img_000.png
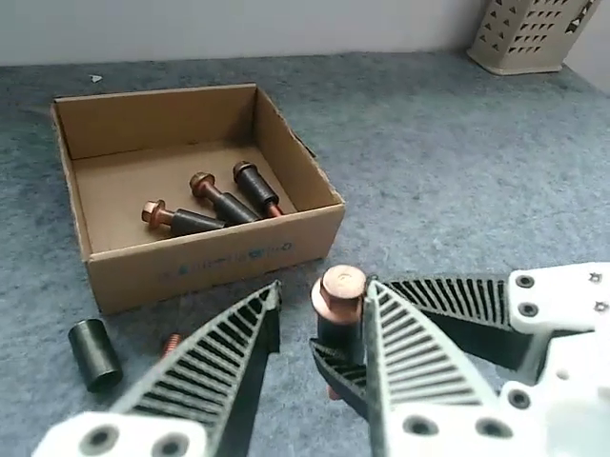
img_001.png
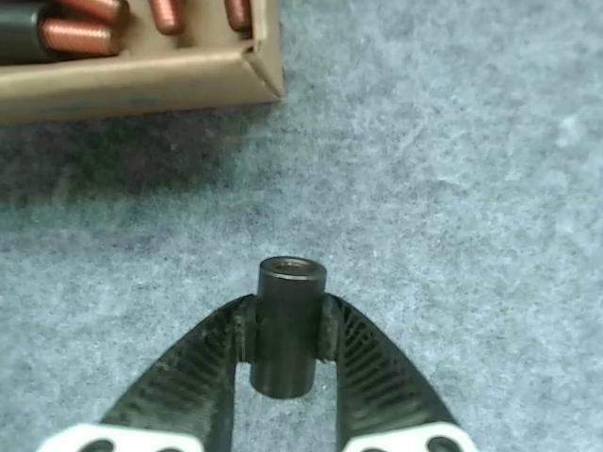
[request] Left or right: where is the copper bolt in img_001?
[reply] left
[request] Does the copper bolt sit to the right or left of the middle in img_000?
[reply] left
